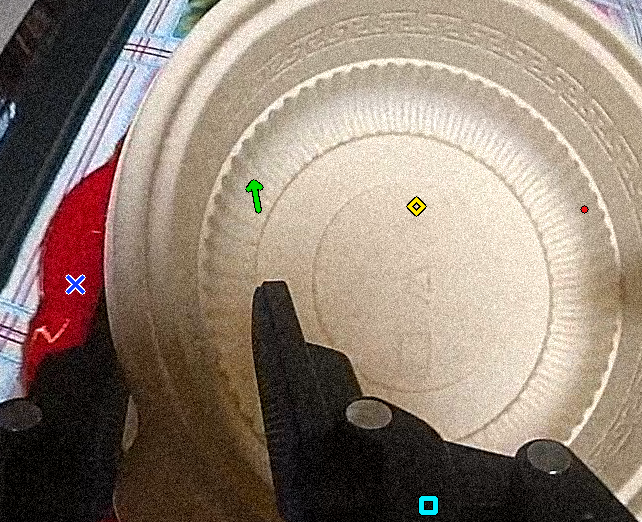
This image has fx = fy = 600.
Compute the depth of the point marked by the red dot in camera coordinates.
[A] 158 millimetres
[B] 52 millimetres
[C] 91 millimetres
A

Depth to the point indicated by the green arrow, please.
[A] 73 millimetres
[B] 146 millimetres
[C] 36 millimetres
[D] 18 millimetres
B

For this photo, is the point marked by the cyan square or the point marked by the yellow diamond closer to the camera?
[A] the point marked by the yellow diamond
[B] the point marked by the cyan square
B

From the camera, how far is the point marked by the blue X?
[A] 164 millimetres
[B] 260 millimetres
A

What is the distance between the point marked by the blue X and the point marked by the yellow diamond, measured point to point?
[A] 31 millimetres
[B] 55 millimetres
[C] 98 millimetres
C

